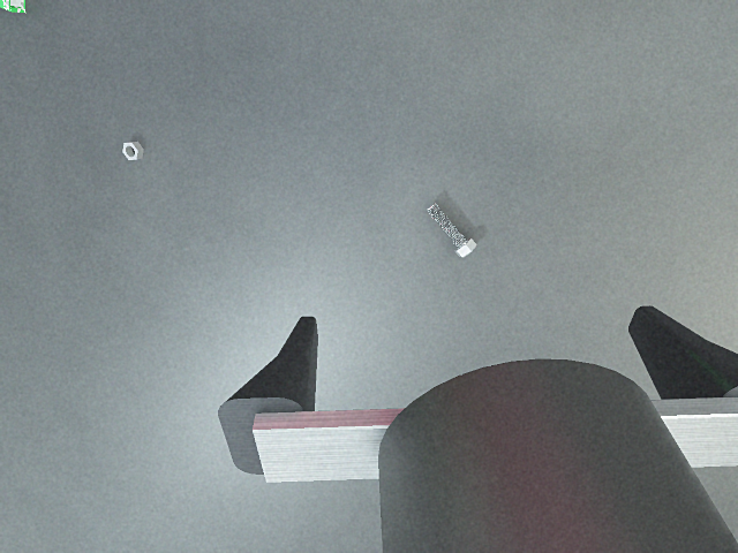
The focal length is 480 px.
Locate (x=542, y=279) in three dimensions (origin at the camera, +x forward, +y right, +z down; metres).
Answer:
(0.239, 0.086, 0.001)

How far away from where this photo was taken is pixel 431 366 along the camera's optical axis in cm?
27.9

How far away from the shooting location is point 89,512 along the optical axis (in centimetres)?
46.6

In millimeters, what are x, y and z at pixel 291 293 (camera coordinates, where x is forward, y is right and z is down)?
(289, -46, 10)

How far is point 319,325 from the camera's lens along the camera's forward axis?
292 millimetres

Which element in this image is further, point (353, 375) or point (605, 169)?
point (353, 375)

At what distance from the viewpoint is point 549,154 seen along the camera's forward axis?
0.708 ft

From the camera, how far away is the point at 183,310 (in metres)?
0.322

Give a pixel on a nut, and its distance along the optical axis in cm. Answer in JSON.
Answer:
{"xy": [129, 151], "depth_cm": 28.2}

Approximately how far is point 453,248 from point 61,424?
0.383 metres

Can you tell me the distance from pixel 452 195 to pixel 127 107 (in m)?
0.189

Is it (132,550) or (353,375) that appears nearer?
(353,375)

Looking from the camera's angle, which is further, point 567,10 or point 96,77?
point 96,77

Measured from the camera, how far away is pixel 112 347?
359mm

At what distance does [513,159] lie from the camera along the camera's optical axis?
22.1 centimetres

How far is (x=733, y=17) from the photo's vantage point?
0.178 metres

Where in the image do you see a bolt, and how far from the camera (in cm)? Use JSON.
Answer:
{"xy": [452, 232], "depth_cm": 23.7}

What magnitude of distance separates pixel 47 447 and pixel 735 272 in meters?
0.533

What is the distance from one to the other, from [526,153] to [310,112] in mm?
106
